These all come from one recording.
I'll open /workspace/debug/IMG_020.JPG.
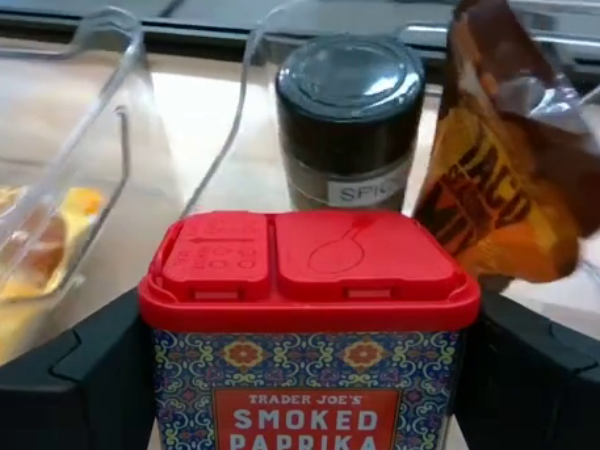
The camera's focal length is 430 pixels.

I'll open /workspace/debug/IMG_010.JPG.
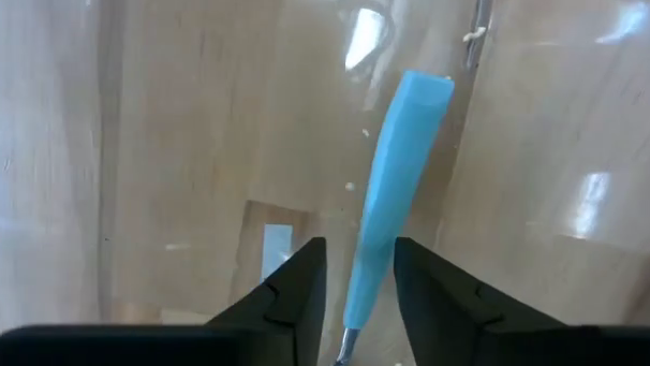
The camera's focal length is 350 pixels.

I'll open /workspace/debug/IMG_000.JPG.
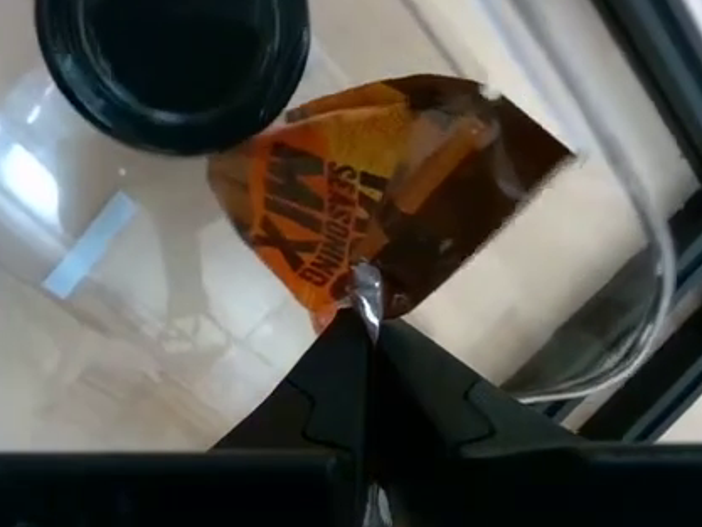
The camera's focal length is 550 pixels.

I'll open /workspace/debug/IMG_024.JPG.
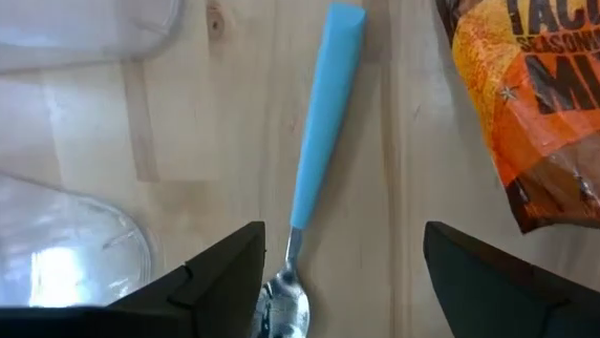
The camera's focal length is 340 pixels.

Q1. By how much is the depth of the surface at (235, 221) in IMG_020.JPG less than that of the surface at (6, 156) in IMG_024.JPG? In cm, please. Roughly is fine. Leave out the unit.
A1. 8

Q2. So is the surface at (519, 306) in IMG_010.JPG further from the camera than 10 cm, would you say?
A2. no

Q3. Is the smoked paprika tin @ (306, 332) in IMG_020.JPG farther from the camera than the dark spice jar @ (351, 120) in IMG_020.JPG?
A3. no

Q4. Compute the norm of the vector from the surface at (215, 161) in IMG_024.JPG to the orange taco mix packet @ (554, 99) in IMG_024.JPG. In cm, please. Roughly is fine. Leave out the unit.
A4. 13

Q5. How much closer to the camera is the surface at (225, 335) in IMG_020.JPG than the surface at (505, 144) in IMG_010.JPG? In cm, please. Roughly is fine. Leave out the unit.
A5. 4

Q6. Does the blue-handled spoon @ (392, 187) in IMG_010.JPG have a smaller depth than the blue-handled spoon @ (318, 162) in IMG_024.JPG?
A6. yes

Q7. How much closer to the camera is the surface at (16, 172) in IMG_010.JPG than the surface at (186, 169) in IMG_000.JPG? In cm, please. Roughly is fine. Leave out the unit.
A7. 8

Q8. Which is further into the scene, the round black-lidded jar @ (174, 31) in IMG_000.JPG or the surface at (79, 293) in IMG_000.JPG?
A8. surface at (79, 293) in IMG_000.JPG

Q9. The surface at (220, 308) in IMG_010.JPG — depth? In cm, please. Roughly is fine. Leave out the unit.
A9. 14

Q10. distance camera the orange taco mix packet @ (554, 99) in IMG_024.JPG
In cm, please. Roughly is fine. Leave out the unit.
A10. 10

